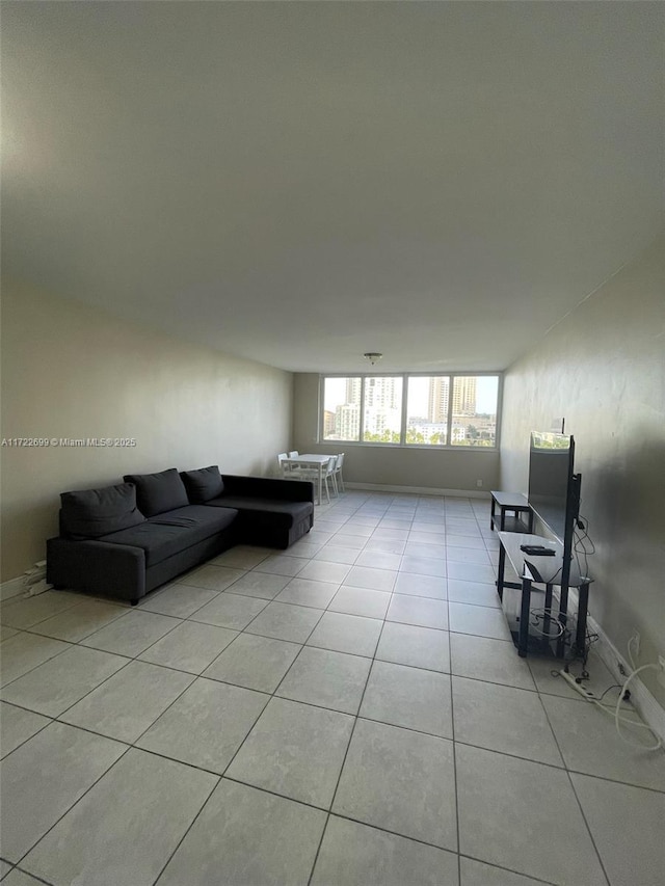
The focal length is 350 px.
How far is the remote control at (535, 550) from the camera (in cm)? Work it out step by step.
Opposite edges: (520, 549), (555, 551)
Physical size across the view ~ 24.4 cm
Size in the image = sqrt((555 - 520)**2 + (551 - 549)**2) = 35 px
Distance = focal length * physical size / size in the image = 350 * 24.4 / 35 = 244.0 cm
